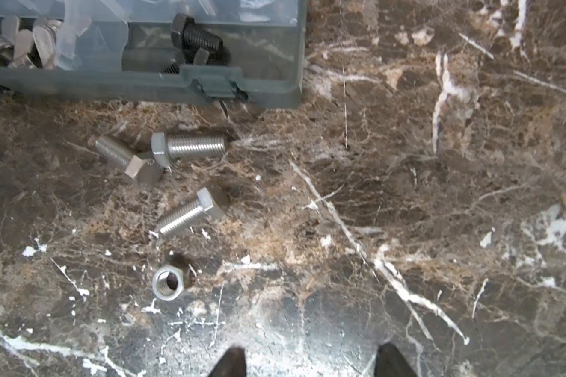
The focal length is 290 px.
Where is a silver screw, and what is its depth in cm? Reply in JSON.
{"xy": [210, 202], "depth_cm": 19.7}
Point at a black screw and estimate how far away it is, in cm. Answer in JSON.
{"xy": [188, 34], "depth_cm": 21.2}
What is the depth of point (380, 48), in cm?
22.0
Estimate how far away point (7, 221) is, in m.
0.234
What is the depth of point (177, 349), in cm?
21.7
